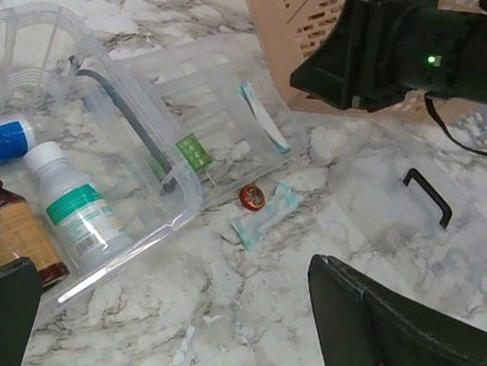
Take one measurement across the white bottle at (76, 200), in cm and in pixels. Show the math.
True size ~ 4.1 cm
Endpoints: (47, 220), (95, 188)
Size in the image = sqrt((95 - 47)**2 + (220 - 188)**2) = 58 px
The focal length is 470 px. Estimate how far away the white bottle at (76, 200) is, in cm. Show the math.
Distance from the camera = focal length * true size / size in the image = 470 * 4.1 / 58 = 33.2 cm
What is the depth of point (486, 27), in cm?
28.5
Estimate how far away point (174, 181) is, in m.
0.308
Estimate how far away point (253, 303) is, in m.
0.416
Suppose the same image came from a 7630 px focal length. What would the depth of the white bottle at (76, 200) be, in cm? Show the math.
Distance from the camera = focal length * true size / size in the image = 7630 * 4.1 / 58 = 539.4 cm
